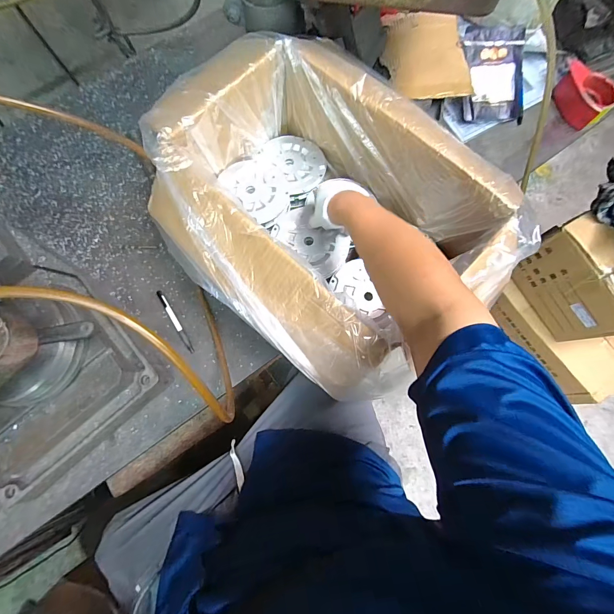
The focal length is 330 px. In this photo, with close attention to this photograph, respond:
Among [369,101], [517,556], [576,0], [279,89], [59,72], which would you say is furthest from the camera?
[576,0]

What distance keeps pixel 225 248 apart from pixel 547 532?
423mm

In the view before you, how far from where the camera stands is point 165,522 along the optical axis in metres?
0.54

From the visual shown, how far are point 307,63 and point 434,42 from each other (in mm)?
349

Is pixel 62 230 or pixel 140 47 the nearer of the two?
pixel 62 230

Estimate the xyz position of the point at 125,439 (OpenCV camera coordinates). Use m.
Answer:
(-0.323, 0.234, 0.578)

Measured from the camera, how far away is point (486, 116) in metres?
0.69

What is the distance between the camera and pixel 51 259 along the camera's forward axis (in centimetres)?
60.4

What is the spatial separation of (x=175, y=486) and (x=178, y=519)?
2.75 inches

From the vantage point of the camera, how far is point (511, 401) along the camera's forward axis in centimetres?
21.9

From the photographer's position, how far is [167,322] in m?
0.62

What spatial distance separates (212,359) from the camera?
1.993 ft

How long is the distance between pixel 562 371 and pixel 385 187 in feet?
2.27

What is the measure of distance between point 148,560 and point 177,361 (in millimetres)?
404

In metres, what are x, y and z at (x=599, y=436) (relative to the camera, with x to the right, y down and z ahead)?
(1.000, 0.444, 1.131)

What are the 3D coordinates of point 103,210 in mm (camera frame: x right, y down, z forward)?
(-425, -202, 679)

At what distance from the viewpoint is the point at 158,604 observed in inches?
18.37

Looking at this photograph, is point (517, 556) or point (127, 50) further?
point (127, 50)

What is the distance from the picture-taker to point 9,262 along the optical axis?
57.3 centimetres

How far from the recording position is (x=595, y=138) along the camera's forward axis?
1.41m

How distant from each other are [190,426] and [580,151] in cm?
193.9

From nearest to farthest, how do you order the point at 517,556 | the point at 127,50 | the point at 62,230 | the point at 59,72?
the point at 517,556 → the point at 62,230 → the point at 127,50 → the point at 59,72

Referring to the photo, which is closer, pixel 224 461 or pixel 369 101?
pixel 369 101
